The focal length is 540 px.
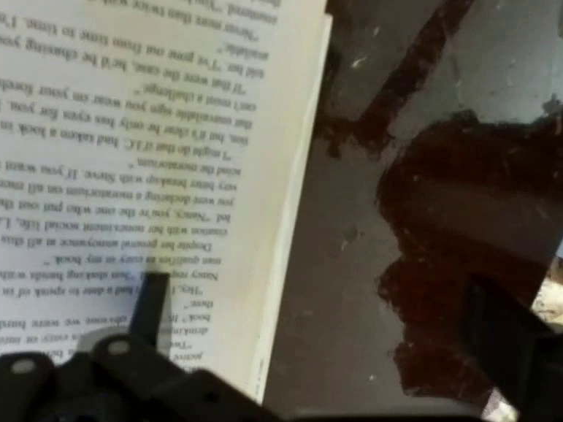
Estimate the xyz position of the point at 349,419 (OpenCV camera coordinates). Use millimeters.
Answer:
(12, 37, 97)

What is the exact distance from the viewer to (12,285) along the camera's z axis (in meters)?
0.150

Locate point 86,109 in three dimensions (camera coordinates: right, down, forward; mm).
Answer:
(-55, -29, 146)

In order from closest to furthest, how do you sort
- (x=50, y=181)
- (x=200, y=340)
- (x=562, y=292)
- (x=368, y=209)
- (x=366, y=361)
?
(x=50, y=181), (x=200, y=340), (x=368, y=209), (x=366, y=361), (x=562, y=292)

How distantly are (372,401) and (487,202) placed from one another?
0.107 metres

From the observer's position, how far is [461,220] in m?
0.249

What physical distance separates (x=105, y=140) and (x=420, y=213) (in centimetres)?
14.1

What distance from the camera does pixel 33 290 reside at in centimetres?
15.3

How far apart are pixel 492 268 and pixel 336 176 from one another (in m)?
0.106

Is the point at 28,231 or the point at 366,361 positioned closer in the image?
the point at 28,231

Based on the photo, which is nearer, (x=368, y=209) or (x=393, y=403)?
(x=368, y=209)

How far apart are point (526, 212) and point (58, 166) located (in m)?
0.215

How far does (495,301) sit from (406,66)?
3.98 inches

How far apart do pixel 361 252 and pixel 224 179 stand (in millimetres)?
81

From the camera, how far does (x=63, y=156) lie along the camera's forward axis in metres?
0.146

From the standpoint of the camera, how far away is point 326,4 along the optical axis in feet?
0.613

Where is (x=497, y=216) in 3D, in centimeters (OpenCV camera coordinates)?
(9.8, 0.3, 26.0)

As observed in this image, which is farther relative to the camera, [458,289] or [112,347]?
[458,289]

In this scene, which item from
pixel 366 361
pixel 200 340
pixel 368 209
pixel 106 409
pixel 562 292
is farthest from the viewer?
pixel 562 292

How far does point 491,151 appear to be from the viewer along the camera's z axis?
0.245 metres

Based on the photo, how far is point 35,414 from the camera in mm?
92

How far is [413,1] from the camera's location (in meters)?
0.204

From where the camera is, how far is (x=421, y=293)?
25.3cm
